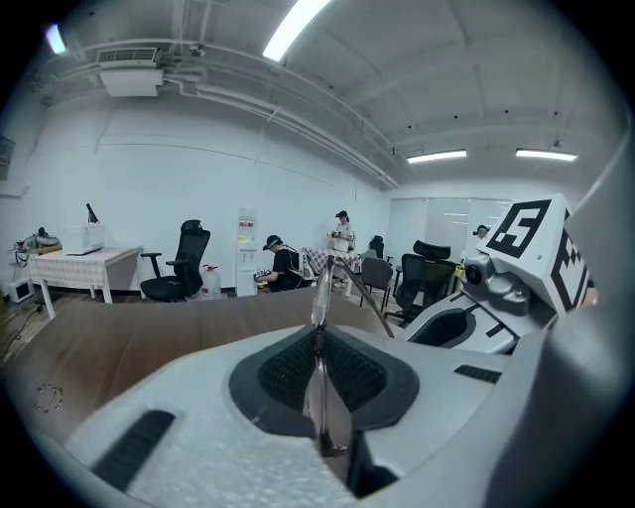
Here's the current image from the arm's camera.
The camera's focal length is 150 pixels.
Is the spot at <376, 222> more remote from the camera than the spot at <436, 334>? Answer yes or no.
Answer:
yes
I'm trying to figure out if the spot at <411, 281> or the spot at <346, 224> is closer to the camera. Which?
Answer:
the spot at <411, 281>
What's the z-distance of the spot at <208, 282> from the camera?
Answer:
164 cm
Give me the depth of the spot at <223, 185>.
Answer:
187 cm
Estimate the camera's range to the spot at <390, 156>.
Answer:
329 cm
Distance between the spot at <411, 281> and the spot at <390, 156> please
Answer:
351 cm
